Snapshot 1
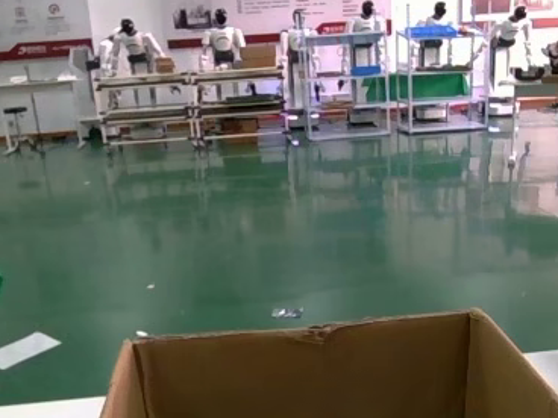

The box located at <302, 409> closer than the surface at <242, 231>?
Yep
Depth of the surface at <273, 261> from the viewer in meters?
About 3.24 meters
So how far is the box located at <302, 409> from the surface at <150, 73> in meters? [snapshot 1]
About 6.23 meters
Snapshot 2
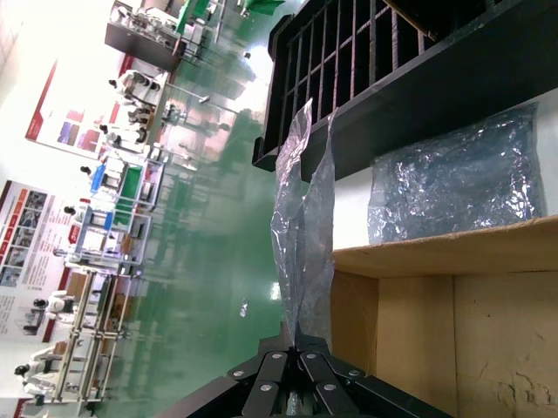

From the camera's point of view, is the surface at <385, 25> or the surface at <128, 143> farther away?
The surface at <128, 143>
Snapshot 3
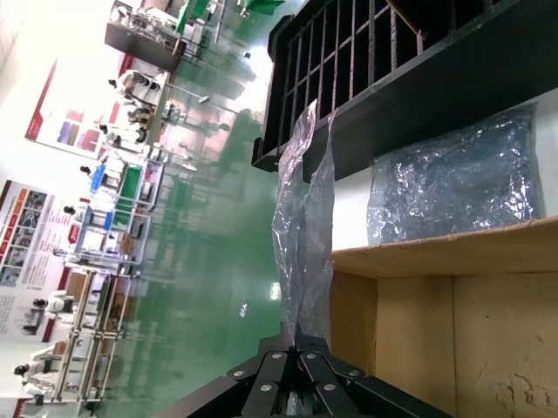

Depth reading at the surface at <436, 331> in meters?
About 0.42 meters
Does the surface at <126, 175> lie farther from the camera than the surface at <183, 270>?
Yep
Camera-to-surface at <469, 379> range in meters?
About 0.38 meters
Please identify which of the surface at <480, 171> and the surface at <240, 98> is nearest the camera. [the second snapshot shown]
The surface at <480, 171>
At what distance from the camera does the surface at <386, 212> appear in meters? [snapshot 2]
About 0.51 meters
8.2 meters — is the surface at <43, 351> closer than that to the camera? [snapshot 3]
Yep
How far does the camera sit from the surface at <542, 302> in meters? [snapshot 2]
About 0.34 meters
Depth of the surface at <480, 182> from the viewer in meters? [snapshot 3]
About 0.41 meters
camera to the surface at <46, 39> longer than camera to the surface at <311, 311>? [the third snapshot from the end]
Yep
